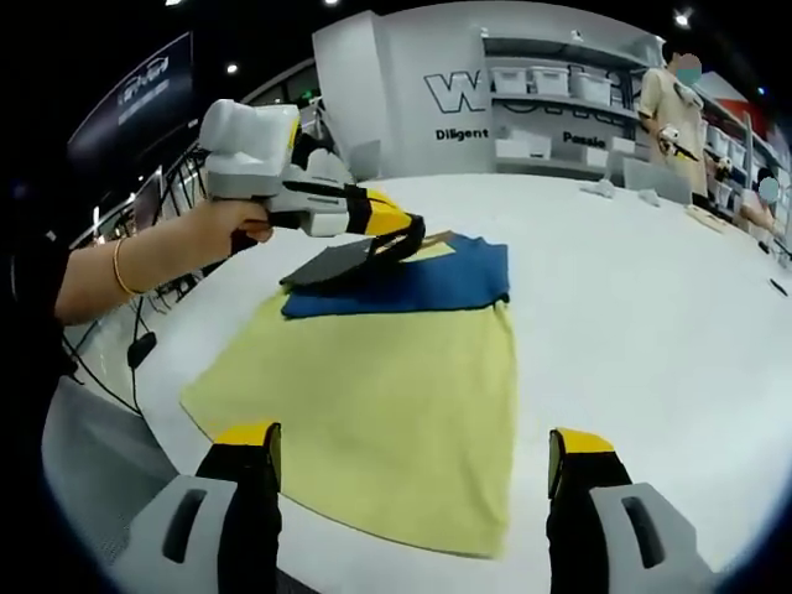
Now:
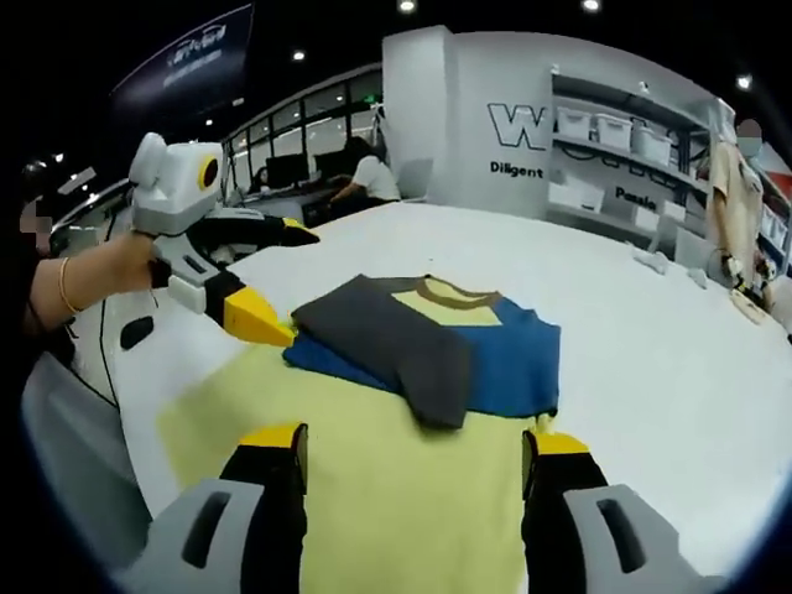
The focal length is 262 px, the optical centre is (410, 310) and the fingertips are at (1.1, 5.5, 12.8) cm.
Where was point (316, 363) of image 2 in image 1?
[311, 310]
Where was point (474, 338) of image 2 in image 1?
[434, 265]
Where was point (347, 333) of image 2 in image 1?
[331, 283]
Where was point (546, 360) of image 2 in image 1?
[496, 267]
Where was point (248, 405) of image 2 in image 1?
[262, 357]
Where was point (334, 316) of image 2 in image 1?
[317, 275]
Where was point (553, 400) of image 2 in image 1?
[505, 289]
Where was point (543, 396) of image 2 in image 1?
[496, 289]
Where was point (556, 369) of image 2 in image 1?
[505, 272]
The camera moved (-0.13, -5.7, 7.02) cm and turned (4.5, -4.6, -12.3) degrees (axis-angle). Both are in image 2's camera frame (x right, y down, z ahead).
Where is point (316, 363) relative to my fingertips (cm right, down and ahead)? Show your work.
In image 1: (311, 310)
Lens distortion: too large to triangulate
Depth ≈ 26.7 cm
Right of the camera ≈ -10.2 cm
Down from the camera ≈ 5.7 cm
Offset = (right, down, depth) − fingertips = (-10.2, 5.7, 26.7) − (1.1, 5.5, 12.8) = (-11.3, 0.2, 13.9) cm
Would the fingertips close on that exact spot? no
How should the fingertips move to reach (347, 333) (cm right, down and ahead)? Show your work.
In image 1: (331, 283)
Lens distortion: small
With the camera's turn undone = (331, 283) rotated by (-4.5, 4.6, 12.3) degrees = (359, 290)
Shift in y = 290 − 333 = -43 px
Pixels from centre = 290 − 310 = -20 px
Depth = (focal length × move down − pixels from centre × move ahead) / shift = (262 × (-5.7) − (-20) × 7.02) / (-43) = (-1493.4 − (-140.4)) / (-43) = -1353 / (-43) = 31.5 cm
Right of the camera ≈ -7.8 cm
Down from the camera ≈ 2.9 cm
Offset = (right, down, depth) − fingertips = (-7.8, 2.9, 31.5) − (1.1, 5.5, 12.8) = (-8.9, -2.6, 18.7) cm
Would the fingertips close on that exact spot? no
